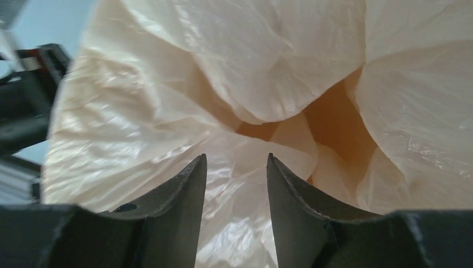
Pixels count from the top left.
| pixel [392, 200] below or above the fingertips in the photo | Below. |
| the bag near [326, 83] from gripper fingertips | 3.2in. |
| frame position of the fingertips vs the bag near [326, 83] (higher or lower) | Lower. |
